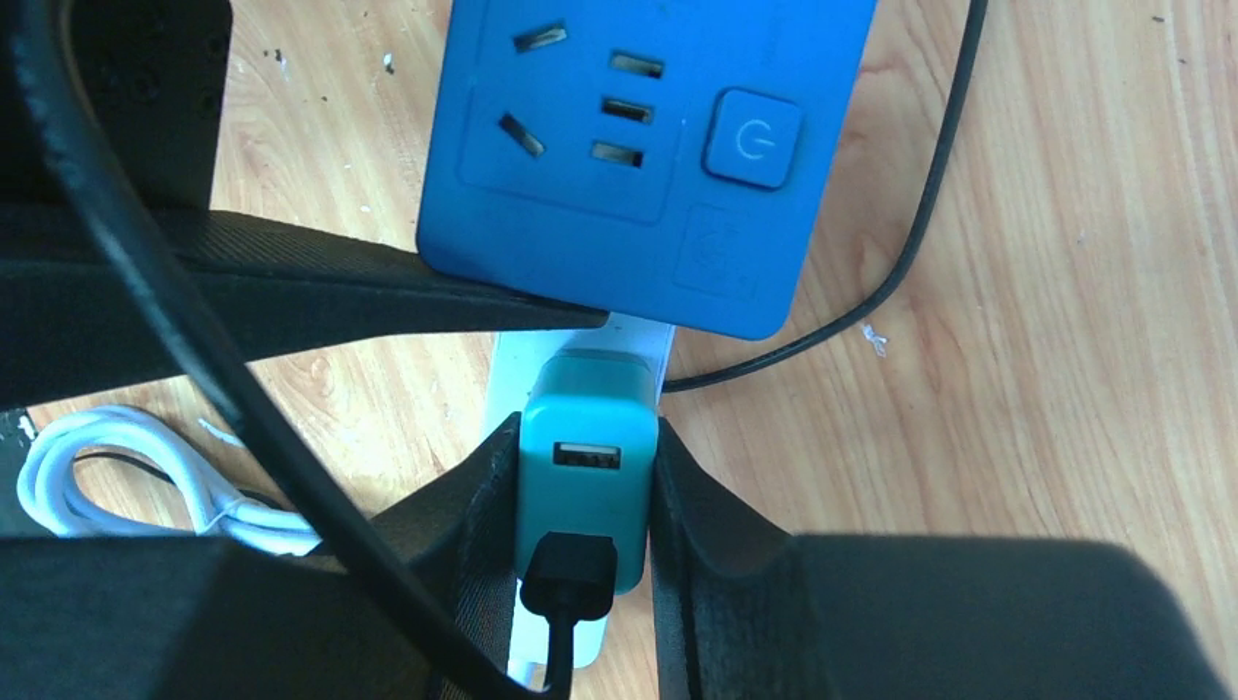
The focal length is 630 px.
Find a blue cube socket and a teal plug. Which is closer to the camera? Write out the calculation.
Blue cube socket: at (638, 117), depth ≈ 9.4 cm
Teal plug: at (590, 411), depth ≈ 11.5 cm
Compare the depths: 9.4 < 11.5
Closer: blue cube socket
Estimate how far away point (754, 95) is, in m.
0.090
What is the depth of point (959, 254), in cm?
16.8
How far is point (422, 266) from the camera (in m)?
0.102
